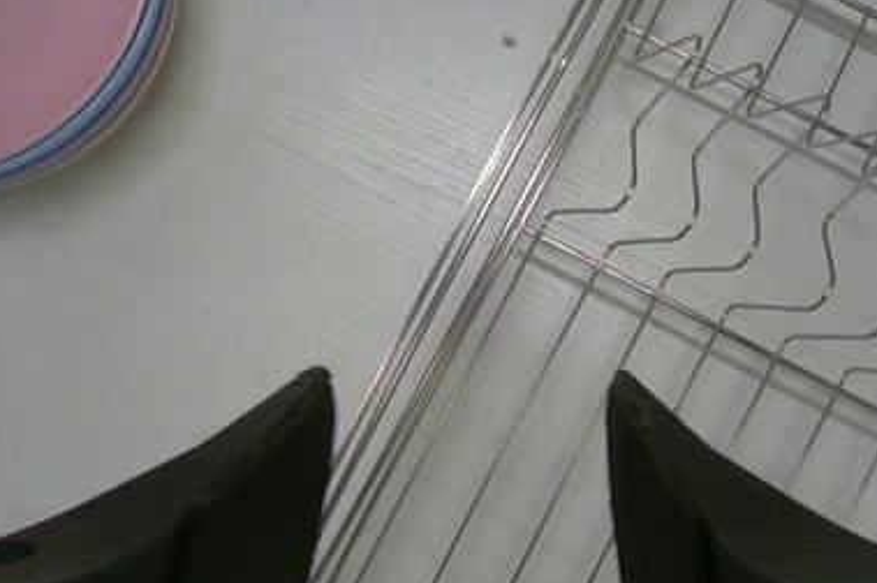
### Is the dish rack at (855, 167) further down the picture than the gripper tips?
no

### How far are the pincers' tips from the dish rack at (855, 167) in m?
0.346

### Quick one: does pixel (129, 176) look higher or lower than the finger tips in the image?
higher

